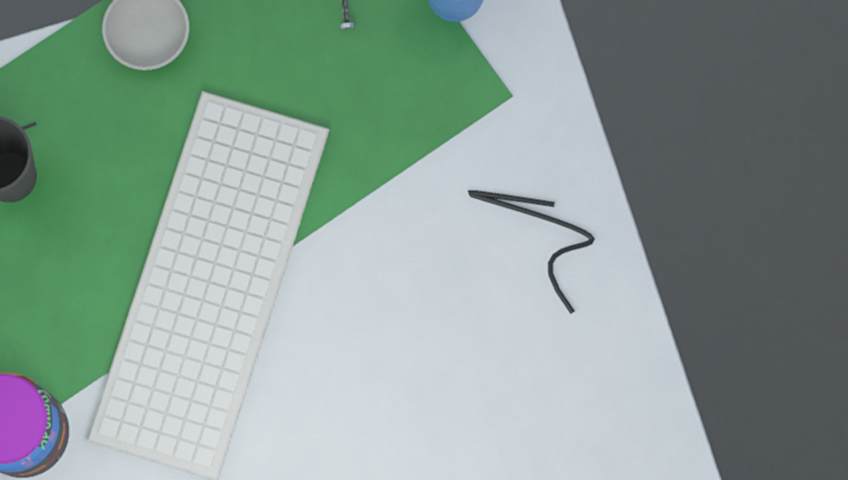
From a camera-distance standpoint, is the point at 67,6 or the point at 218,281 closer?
the point at 218,281

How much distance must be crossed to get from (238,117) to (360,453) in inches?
13.69

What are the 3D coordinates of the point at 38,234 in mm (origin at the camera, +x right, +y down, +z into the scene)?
(-375, -5, 2242)

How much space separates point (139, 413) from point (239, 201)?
0.740 feet

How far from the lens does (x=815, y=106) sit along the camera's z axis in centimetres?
314.9

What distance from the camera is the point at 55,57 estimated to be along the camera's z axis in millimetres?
2274

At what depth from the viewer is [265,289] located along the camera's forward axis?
2216 mm

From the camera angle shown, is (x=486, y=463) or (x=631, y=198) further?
(x=631, y=198)

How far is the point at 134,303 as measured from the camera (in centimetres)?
221.6

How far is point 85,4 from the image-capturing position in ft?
10.396

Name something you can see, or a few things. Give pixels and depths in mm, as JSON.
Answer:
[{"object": "bowl", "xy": [145, 32], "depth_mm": 2275}]

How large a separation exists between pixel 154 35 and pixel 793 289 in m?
1.159

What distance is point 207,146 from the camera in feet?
7.353

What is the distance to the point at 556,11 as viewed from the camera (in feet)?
7.508

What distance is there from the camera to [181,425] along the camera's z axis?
7.191 feet

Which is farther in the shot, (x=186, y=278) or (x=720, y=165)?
(x=720, y=165)

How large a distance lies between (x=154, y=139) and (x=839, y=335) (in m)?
1.192

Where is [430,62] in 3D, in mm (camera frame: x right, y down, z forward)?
(6, -175, 2275)
